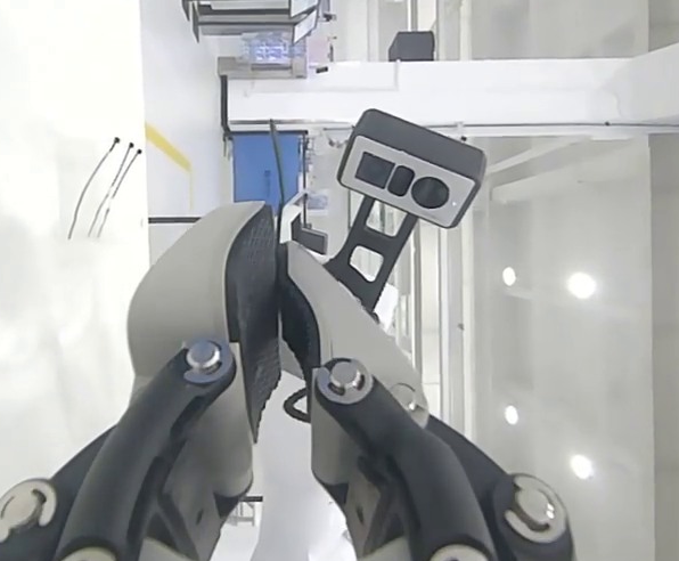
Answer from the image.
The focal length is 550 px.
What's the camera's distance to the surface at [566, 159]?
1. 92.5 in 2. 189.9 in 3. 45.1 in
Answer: 2
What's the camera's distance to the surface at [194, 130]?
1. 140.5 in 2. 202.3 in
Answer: 1
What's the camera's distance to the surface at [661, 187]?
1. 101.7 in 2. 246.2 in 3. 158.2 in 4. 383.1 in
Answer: 3
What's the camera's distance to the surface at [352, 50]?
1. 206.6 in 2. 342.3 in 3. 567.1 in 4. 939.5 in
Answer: 1
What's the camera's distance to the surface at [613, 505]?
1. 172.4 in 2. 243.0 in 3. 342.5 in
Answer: 1
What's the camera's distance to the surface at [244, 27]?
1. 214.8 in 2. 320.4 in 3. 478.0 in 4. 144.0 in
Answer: 4
